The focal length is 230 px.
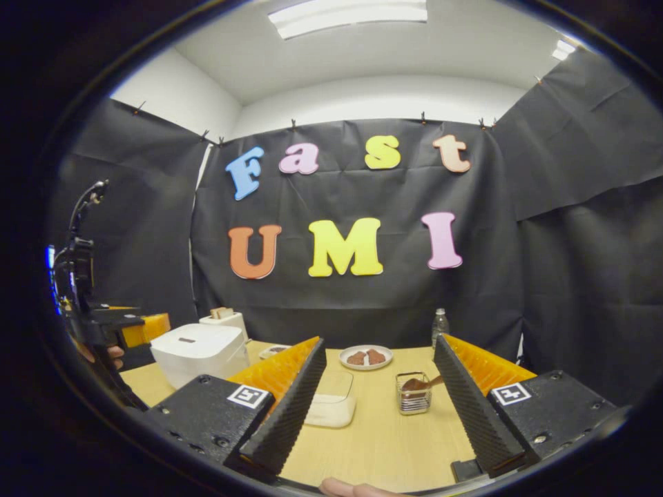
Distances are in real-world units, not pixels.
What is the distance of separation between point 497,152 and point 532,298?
0.98 m

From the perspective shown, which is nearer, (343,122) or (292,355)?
(292,355)

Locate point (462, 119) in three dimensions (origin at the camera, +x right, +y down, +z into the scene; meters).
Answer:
(0.814, -1.013, 1.054)

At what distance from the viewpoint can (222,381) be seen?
77 millimetres

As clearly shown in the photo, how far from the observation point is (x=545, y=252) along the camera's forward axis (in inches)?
25.63

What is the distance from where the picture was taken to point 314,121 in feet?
3.89

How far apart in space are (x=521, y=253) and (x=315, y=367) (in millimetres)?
1199

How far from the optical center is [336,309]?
1002mm

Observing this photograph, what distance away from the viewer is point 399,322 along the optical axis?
937 mm

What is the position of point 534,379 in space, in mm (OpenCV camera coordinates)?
(84, 67, 48)

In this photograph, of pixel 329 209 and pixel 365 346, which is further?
pixel 329 209

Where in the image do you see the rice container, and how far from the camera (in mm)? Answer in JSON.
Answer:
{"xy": [330, 404], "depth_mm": 395}

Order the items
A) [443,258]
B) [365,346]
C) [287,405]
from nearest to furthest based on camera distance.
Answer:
[287,405], [365,346], [443,258]

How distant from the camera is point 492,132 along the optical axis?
940 millimetres

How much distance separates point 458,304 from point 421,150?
0.96m

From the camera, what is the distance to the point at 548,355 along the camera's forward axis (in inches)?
20.11

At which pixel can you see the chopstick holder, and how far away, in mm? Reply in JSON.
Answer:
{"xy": [414, 395], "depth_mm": 359}

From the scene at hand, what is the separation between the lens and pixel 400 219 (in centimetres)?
102.5

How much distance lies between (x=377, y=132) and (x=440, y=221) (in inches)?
27.06

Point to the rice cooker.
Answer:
(199,352)
